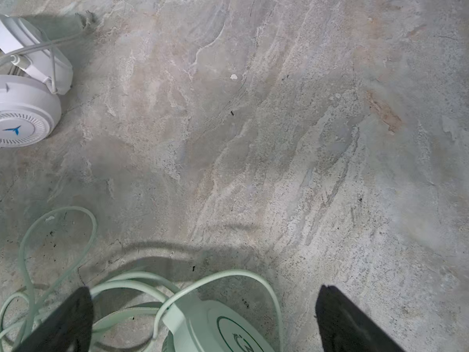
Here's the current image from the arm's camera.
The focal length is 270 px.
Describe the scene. A mottled grey, stone-like surface fills most of the view. Part of a white headset with a blue logo is at the top left, and a pale green device with a looping cable is at the bottom. Two dark, blurry gripper fingers reach in from the bottom edge.
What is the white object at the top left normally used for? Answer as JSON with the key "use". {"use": "listening to audio"}
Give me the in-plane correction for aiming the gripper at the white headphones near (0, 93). Go 200 millimetres to the left and 15 millimetres up.
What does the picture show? It shows a white headset and a pale green corded device lying on a grey stone-like surface, with dark gripper fingers at the bottom edge.
